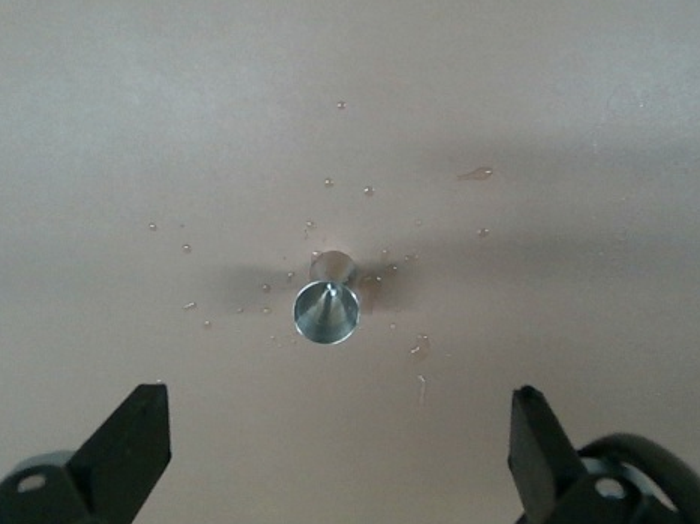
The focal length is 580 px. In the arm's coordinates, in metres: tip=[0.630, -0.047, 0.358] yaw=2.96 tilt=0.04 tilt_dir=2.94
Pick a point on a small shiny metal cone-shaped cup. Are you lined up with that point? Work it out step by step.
Small shiny metal cone-shaped cup: pixel (328, 308)
Where the gripper would land: (351, 231)
Error right in the image ≈ -0.018 m
Error up in the image ≈ -0.043 m
Image right, in the arm's axes = (cos(yaw), sin(yaw)) = (cos(2.96), sin(2.96)) = (-0.984, 0.181)
Image up, in the arm's axes = (-sin(yaw), cos(yaw)) = (-0.181, -0.984)
Move = error right × image right + error up × image up = -0.018 × (-0.984, 0.181) + (-0.043) × (-0.181, -0.984) = (0.025, 0.039) m
Goal = tip + move = (0.630, -0.047) + (0.025, 0.039) = (0.655, -0.008) m
Distance to move = √(0.025² + 0.039²) = 0.046 m
Lined up (within 0.02 m)? 0.046 ≥ 0.02, so no
